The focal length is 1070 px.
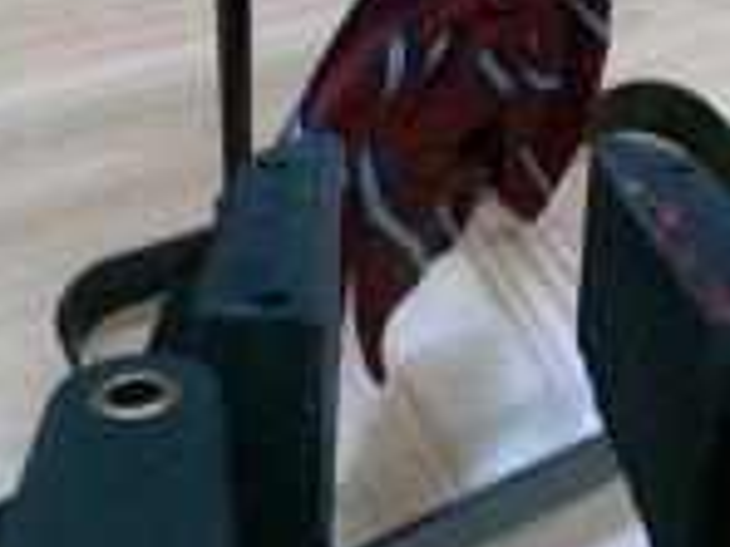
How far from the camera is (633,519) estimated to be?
0.884 ft

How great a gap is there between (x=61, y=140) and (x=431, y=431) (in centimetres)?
15.5

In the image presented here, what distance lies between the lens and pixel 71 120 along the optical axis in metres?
0.34

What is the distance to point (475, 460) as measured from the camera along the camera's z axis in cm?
26.7

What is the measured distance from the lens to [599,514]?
27.0 centimetres

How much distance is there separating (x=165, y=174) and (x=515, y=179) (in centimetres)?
12.4

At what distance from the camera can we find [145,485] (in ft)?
0.20

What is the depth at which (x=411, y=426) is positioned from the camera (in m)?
0.27

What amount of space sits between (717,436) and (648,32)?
1.099 feet

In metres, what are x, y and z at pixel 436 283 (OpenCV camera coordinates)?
(0.020, 0.002, 0.298)

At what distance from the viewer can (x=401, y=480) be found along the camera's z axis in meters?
0.26

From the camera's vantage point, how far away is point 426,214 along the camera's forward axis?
0.746 ft

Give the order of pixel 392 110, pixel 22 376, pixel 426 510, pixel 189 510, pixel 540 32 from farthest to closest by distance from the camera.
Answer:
pixel 22 376 → pixel 426 510 → pixel 540 32 → pixel 392 110 → pixel 189 510

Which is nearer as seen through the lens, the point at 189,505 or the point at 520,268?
the point at 189,505

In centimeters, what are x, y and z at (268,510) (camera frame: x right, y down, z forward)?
(-0.7, 1.7, 8.0)

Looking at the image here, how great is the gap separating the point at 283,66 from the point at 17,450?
0.529 feet

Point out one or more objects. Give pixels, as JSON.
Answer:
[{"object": "tie", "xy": [475, 46]}]
